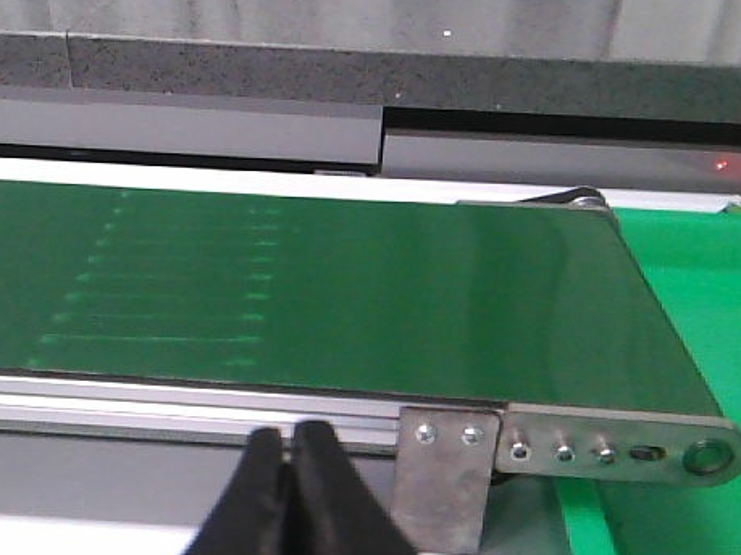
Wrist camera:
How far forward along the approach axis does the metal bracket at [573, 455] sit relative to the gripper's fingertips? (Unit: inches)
Around 5.2 inches to go.
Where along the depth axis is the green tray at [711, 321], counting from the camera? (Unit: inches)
That's 17.2 inches.
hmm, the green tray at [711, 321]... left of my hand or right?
right
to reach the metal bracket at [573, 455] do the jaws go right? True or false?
true
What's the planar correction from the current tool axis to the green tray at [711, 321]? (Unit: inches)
To center the green tray at [711, 321] on the tool axis, the gripper moves 8.9 inches to the right and 4.3 inches down.
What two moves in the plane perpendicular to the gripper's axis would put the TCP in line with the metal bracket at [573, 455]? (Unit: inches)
Move 3.7 inches to the right and 3.2 inches down.
